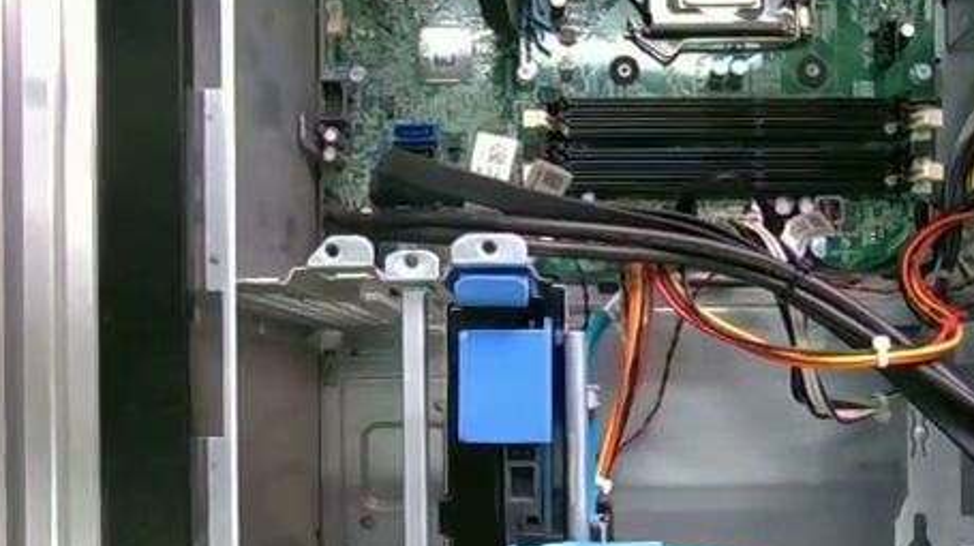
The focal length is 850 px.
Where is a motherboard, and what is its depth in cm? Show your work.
Position in the image: (636, 37)
Opposite edges: (322, 70), (934, 70)
Apparent size = 934 - 322 = 612 px
Real size ≈ 24.2 cm
Depth = focal length · real size / apparent size = 850 · 24.2 / 612 = 33.6 cm
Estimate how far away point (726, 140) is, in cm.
32.9
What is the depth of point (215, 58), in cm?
18.3
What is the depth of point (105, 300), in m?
0.18
